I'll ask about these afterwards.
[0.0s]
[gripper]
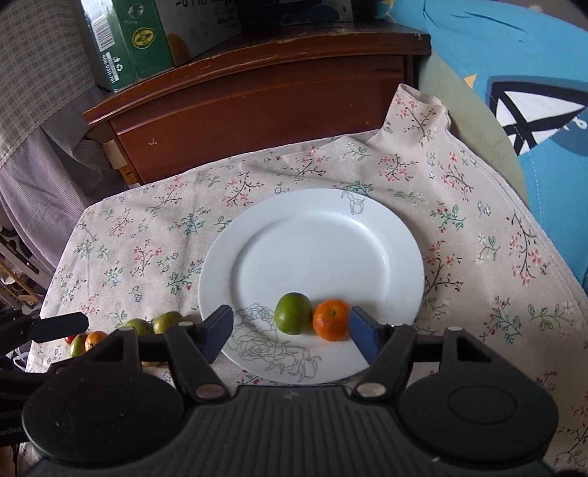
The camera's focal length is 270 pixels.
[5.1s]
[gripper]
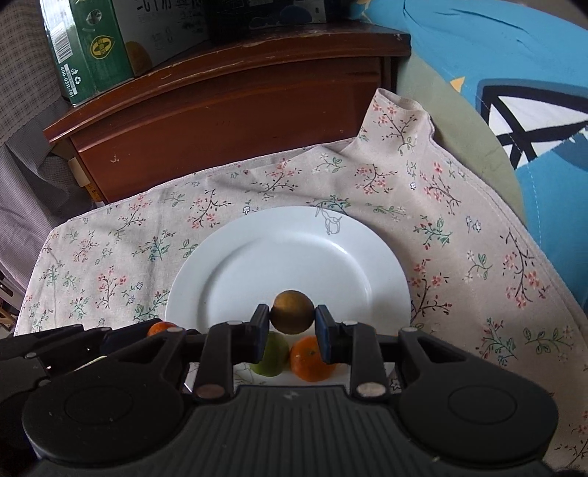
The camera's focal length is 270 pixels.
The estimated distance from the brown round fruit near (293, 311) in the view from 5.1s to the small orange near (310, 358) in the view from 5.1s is 0.052 m.
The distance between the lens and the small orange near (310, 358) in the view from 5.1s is 0.168 m.
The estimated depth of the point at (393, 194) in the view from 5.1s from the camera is 0.290 m.
